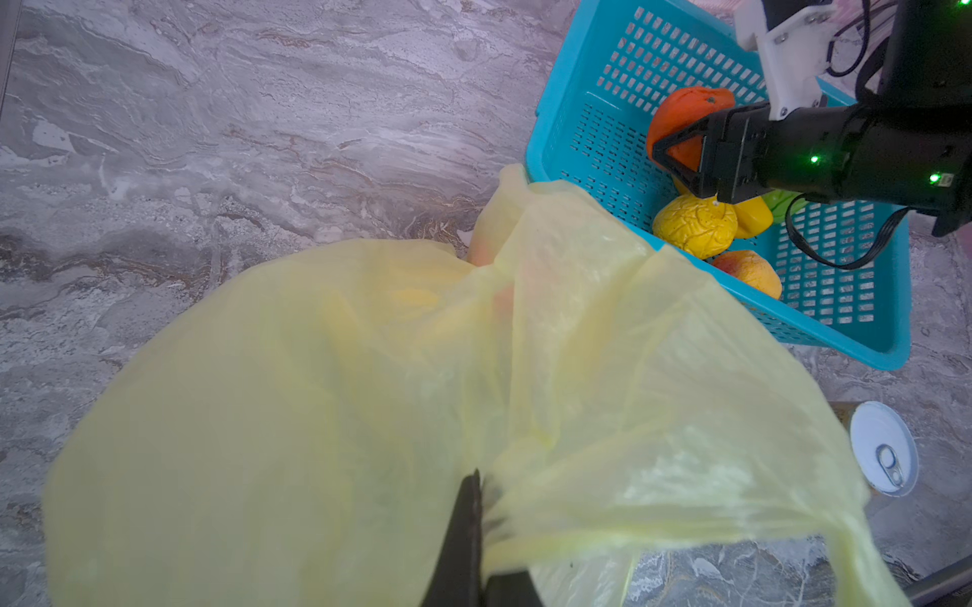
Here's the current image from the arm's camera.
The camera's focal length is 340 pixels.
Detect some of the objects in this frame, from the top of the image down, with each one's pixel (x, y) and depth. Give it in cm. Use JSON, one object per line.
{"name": "blue plastic basket", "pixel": [617, 60], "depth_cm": 38.7}
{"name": "yellow object", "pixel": [748, 266], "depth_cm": 32.4}

